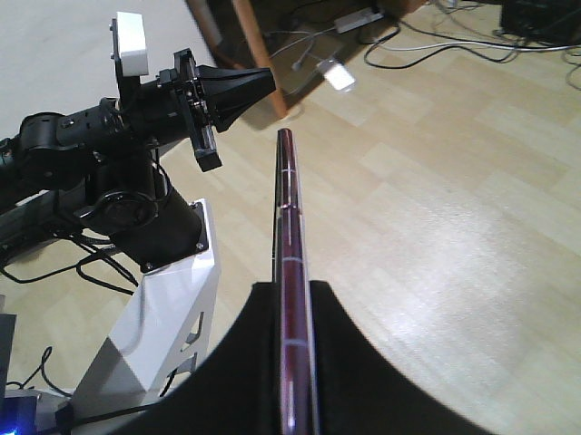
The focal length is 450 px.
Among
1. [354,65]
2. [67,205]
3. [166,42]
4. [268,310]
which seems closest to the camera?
[268,310]

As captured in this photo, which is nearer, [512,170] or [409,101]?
[512,170]

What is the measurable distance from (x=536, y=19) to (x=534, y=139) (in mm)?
486

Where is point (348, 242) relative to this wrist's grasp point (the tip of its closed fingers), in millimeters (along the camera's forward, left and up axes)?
(1268, -180, -91)

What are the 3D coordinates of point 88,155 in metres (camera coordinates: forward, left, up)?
(0.420, 0.187, 0.045)

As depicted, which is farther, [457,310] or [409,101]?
[409,101]

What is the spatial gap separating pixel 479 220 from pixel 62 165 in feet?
3.874

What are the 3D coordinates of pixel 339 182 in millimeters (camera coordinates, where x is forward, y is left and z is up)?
(1529, -167, 71)

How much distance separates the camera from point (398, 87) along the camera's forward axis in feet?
5.605

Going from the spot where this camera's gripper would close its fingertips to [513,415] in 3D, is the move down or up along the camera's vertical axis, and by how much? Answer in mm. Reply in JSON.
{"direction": "down", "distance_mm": 450}

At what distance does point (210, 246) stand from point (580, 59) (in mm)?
1581

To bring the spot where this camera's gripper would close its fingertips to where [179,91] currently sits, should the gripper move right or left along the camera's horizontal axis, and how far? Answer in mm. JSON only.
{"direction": "left", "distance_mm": 101}

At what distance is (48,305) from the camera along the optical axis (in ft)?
5.146

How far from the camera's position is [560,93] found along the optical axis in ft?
4.896

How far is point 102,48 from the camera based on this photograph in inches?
57.93

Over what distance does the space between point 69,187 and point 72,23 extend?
3.832 feet

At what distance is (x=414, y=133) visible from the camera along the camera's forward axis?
5.122ft

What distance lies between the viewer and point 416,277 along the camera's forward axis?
49.89 inches

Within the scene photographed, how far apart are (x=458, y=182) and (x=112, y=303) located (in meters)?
1.186

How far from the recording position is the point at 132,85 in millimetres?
395

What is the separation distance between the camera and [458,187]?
1396 mm

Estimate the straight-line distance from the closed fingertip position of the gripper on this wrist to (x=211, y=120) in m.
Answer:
0.343

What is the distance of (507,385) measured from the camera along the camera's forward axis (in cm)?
106.1

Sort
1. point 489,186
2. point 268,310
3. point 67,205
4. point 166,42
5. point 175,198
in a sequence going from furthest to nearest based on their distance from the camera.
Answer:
point 166,42
point 489,186
point 175,198
point 67,205
point 268,310

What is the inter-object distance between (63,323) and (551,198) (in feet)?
5.151

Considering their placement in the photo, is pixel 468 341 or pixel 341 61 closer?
pixel 468 341

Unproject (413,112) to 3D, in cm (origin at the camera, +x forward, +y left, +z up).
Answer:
(161.5, -44.2, 32.5)
